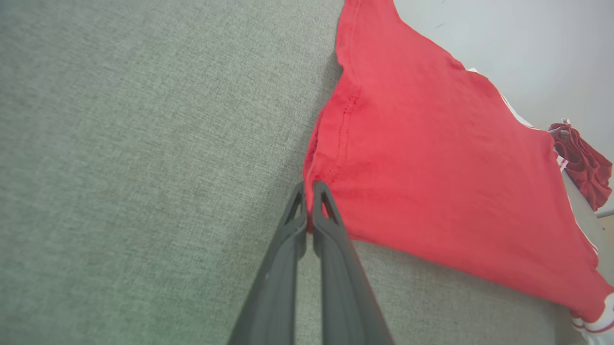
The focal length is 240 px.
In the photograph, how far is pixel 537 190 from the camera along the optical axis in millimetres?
249

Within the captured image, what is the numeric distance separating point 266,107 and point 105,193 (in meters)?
0.094

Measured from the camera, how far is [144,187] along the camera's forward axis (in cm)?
10.3

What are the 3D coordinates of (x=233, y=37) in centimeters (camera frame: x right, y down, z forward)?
(-5.1, -9.8, 15.3)

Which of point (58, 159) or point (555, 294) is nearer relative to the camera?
point (58, 159)

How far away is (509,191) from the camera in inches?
8.73

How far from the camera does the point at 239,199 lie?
0.121 metres

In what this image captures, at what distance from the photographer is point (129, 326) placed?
0.294ft

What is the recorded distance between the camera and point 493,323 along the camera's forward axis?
178 mm

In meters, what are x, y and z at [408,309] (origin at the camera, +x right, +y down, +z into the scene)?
(0.064, 0.082, 0.148)

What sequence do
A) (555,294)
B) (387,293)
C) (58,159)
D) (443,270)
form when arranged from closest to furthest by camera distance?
1. (58,159)
2. (387,293)
3. (443,270)
4. (555,294)

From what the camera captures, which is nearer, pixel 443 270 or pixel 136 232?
pixel 136 232

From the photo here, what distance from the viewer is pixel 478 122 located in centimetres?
24.9

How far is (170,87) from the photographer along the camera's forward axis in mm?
122

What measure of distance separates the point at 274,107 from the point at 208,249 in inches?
3.62

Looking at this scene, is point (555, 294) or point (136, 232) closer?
point (136, 232)

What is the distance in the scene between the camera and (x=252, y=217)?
0.397ft

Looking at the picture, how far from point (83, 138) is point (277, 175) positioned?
3.58 inches

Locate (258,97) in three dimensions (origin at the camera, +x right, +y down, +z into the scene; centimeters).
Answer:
(-3.2, -5.3, 14.4)

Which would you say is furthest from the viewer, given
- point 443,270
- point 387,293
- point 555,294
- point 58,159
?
point 555,294

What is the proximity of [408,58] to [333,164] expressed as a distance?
6.96 inches

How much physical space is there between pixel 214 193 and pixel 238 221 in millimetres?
19

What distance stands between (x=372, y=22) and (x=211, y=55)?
17.9 centimetres
